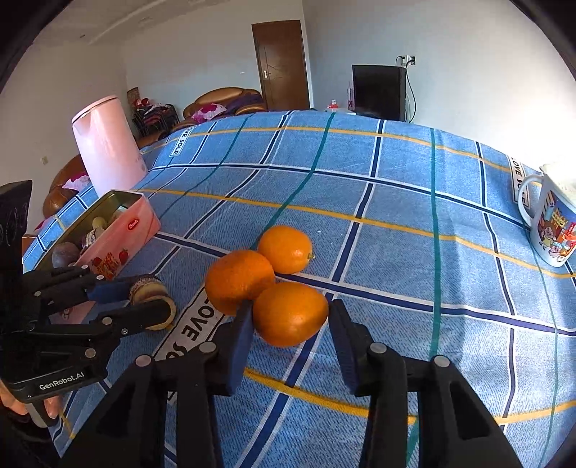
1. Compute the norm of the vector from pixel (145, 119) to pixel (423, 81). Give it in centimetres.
Best guess: 401.8 cm.
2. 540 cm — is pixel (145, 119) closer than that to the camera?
Yep
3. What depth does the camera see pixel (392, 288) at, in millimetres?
Depth: 146 mm.
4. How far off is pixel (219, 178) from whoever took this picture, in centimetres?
Roughly 30.4 cm from the viewpoint.
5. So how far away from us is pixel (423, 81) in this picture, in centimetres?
Pixel (423, 81) sits about 92.3 cm away.
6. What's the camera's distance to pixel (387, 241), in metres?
I'd say 0.179 m.
